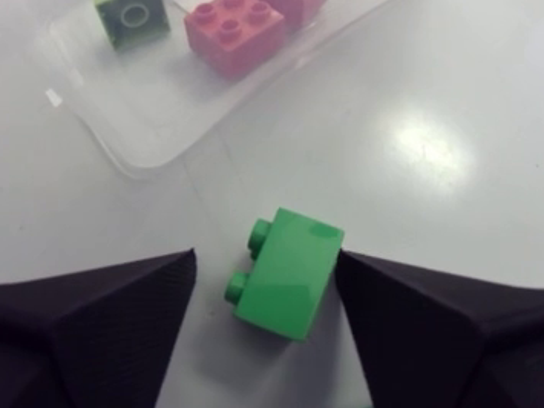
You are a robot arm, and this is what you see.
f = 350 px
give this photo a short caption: toy bricks on a pale table
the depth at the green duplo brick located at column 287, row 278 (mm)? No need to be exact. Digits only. 86
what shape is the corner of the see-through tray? it's rounded.
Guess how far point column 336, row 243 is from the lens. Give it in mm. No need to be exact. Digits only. 89
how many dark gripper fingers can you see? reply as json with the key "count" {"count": 2}
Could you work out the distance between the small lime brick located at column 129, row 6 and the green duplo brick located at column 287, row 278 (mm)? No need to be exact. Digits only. 131
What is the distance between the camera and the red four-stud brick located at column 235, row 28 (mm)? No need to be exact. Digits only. 126
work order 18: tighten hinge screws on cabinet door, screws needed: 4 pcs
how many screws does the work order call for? 4 pcs
